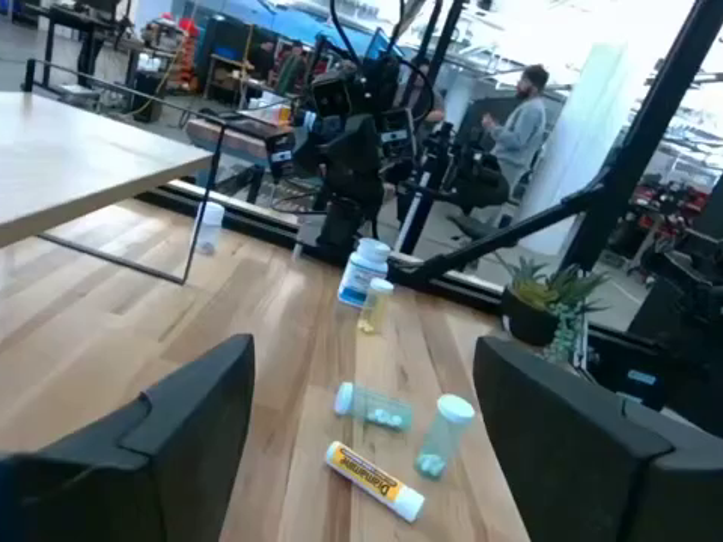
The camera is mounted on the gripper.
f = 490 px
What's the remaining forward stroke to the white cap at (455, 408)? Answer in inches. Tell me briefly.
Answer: It's 8.0 in.
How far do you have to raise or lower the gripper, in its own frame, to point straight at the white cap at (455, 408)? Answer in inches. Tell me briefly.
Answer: 6.2 in down relative to the gripper axis.
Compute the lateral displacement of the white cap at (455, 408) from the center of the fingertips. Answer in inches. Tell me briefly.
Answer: That's 3.2 in right.
